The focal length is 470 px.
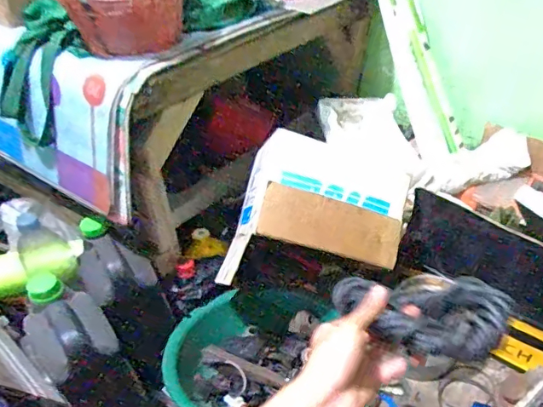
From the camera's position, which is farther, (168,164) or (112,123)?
(168,164)

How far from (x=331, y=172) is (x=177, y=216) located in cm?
30.9

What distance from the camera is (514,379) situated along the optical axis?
90.3 centimetres

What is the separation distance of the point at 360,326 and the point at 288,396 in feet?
0.29

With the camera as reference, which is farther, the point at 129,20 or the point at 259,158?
the point at 259,158

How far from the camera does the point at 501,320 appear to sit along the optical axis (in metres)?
0.39

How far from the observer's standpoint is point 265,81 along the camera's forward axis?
0.98 metres

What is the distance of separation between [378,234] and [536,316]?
0.37m

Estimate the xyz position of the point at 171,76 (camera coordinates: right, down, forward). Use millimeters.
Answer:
(-148, -191, 788)

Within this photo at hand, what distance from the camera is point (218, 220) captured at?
104.9 centimetres

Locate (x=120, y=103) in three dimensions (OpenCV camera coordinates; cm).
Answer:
(-21.5, -14.1, 75.0)

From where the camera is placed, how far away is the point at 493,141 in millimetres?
1069

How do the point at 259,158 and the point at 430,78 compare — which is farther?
the point at 430,78

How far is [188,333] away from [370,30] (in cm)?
78.8

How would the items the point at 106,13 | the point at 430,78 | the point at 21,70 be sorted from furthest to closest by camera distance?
1. the point at 430,78
2. the point at 21,70
3. the point at 106,13

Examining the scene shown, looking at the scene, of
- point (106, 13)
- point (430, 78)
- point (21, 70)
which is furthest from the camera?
point (430, 78)

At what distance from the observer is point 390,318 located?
418 millimetres

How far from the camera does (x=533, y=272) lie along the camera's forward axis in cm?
86.1

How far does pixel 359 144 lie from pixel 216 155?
368 millimetres

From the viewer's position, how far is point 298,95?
107.4 cm

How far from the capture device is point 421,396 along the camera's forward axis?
0.92 m

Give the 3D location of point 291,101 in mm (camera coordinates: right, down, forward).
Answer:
(50, -215, 1062)

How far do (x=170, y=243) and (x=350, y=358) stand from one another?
0.62 meters
